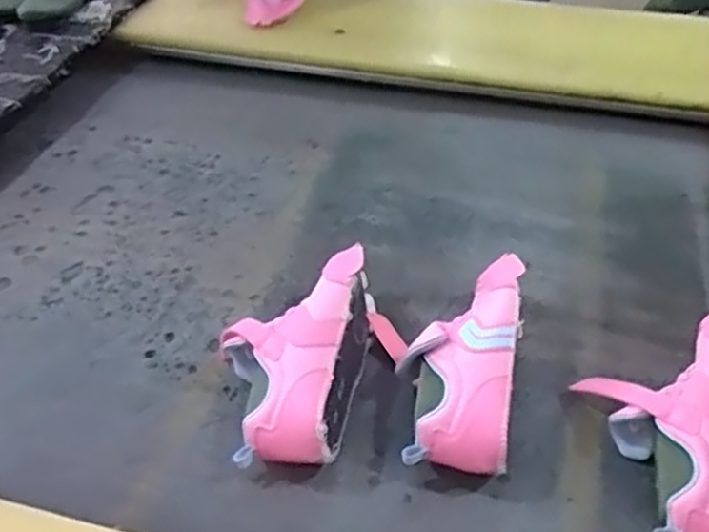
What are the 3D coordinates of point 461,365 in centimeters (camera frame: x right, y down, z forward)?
(9.1, 8.5, 62.6)

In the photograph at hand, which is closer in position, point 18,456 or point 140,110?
point 18,456

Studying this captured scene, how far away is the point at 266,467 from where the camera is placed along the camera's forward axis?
2.050 ft

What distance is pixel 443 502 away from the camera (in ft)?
1.994

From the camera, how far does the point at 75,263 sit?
2.700 ft

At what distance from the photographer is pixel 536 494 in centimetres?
60.9

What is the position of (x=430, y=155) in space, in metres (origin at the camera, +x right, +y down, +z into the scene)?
(0.101, -0.146, 0.979)

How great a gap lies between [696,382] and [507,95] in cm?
58.4

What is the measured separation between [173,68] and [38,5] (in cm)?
22.1

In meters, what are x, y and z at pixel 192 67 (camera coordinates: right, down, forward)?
(-0.251, -0.309, 1.147)

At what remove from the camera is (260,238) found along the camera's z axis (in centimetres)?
85.4

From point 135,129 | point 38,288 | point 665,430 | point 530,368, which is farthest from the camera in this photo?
point 135,129

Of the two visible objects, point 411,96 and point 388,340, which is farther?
point 411,96

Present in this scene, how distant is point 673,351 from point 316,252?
1.273ft

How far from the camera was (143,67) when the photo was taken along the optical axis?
1.131 m

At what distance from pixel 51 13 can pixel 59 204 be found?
1.293 feet

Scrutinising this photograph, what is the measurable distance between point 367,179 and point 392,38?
0.310 meters

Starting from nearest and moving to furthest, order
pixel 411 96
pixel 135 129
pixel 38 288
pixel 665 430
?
pixel 665 430 < pixel 38 288 < pixel 135 129 < pixel 411 96

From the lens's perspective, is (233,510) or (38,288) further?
(38,288)

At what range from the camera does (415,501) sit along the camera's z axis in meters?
0.610

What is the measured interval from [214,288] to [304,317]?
0.538 ft

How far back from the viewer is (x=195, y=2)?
1.231m

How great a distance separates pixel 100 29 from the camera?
1118 mm
